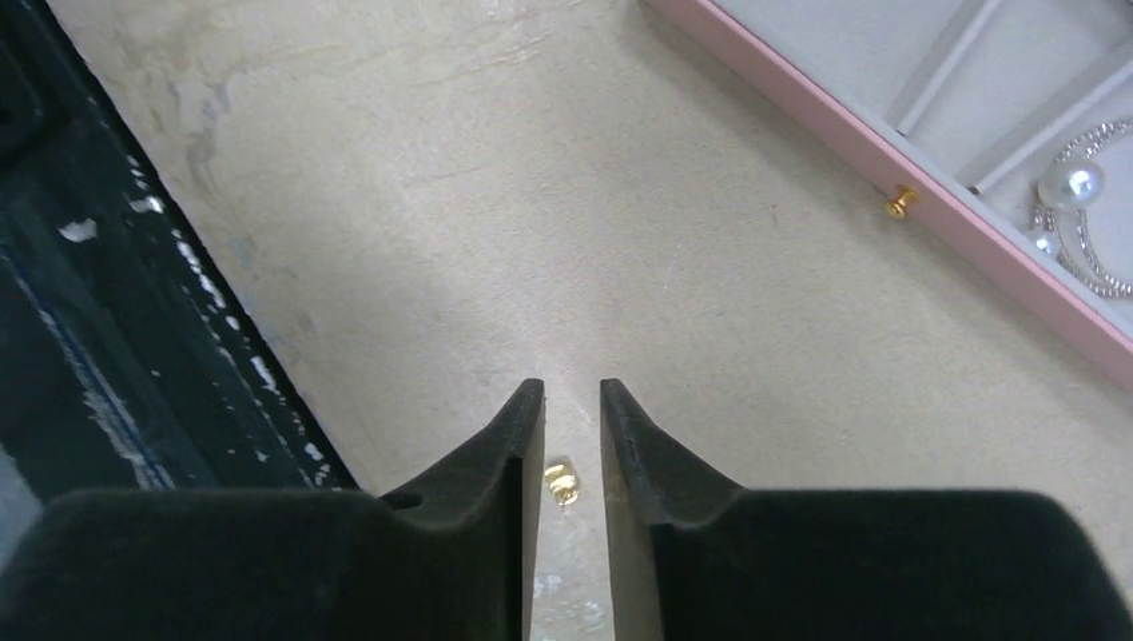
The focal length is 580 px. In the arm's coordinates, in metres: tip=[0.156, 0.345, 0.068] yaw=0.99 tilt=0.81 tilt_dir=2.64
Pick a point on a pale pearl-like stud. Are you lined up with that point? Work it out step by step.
Pale pearl-like stud: at (1072, 183)
Going straight down, the gripper lands at: (585, 356)
Error right in the picture ≈ 0.145 m
Error up in the picture ≈ 0.057 m
Picture right, in the arm's axes = (cos(yaw), sin(yaw)) = (cos(0.99), sin(0.99)) = (0.549, 0.836)
Picture up, in the arm's axes = (-sin(yaw), cos(yaw)) = (-0.836, 0.549)
Move = error right * picture right + error up * picture up = 0.145 * (0.549, 0.836) + 0.057 * (-0.836, 0.549) = (0.032, 0.153) m
Target = tip + move = (0.156, 0.345) + (0.032, 0.153) = (0.188, 0.498) m
Length of the move = sqrt(0.032^2 + 0.153^2) = 0.156 m
Lined up (within 0.02 m)? 0.156 >= 0.02, so no
